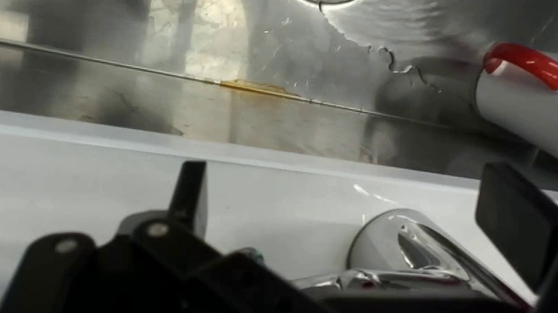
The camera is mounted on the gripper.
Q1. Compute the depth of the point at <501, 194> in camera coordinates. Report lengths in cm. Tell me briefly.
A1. Close to 15.0 cm.

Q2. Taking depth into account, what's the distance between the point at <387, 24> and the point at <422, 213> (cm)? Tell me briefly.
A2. Estimated: 20.2 cm.

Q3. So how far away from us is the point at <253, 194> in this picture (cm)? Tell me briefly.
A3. Estimated at 23.3 cm.

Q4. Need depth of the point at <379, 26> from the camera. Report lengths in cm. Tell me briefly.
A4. 41.9 cm or so.

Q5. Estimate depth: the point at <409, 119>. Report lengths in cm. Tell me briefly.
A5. The point at <409, 119> sits about 46.2 cm away.

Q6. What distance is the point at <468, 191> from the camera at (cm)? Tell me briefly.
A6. Somewhere near 28.2 cm.

